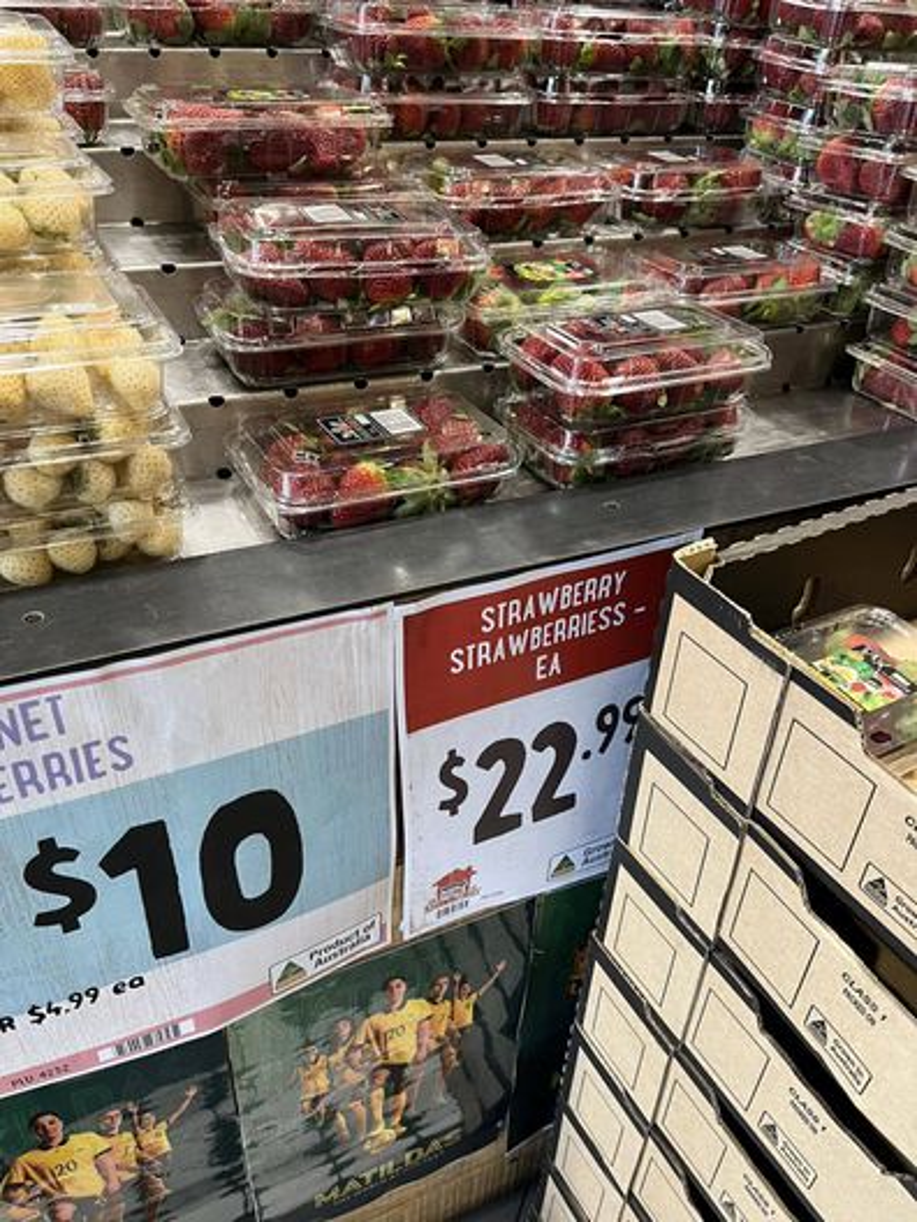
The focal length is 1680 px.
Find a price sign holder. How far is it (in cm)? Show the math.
Location: (522, 727)
Edges: (438, 926), (596, 556)
Size in pixels = sqrt((596 - 438)^2 + (926 - 556)^2) = 402 px
Real size: about 26.9 cm
Distance = focal length * real size / size in pixels = 1680 * 26.9 / 402 = 112.4 cm
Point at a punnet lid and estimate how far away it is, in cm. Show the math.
Location: (369, 452)
Edges: (237, 466), (508, 440)
Size in pixels = sqrt((508 - 237)^2 + (466 - 440)^2) = 272 px
Real size: about 17.9 cm
Distance = focal length * real size / size in pixels = 1680 * 17.9 / 272 = 110.6 cm
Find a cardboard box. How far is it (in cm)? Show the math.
Location: (679, 827)
Edges: (640, 720), (714, 936)
Size in pixels = sqrt((714 - 640)^2 + (936 - 720)^2) = 228 px
Real size: about 13.9 cm
Distance = focal length * real size / size in pixels = 1680 * 13.9 / 228 = 102.4 cm
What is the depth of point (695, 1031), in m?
1.05
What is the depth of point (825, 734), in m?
0.90
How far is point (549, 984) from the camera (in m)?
1.33
